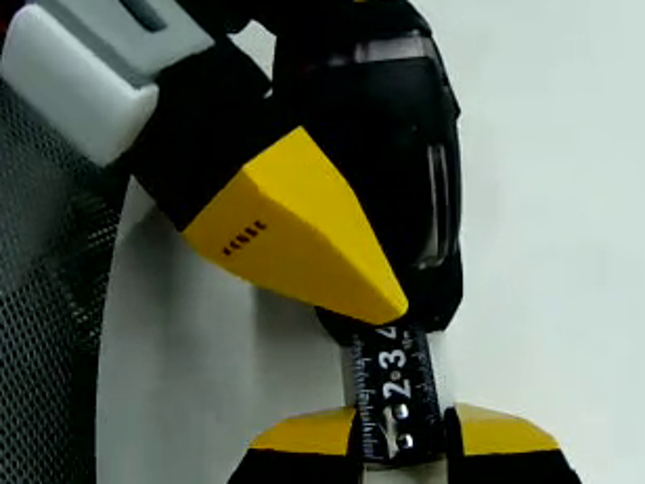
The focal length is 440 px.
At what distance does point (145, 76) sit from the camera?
2.81 inches

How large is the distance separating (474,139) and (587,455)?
137mm

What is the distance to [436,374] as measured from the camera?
13.5 centimetres

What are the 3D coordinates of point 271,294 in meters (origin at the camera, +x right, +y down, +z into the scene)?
(-0.019, 0.019, 0.162)

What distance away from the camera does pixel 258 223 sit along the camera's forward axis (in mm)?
84

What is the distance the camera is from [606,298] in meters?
0.134

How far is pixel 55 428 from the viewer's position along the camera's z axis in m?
0.147

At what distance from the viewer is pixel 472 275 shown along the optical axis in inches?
5.91

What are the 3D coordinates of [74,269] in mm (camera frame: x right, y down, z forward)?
(-118, 15, 187)

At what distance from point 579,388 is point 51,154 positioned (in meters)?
0.246

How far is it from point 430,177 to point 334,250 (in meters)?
0.030

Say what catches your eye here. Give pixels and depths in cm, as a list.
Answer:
- tape measure (386,135): 9.7 cm
- blade (390,388): 11.7 cm

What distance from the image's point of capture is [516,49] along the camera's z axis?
0.214 meters

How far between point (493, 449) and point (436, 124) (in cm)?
7.5

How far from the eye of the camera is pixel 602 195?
0.155m

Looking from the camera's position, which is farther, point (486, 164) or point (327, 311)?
point (486, 164)

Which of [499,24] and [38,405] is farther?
[499,24]

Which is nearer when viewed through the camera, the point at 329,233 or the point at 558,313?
the point at 329,233
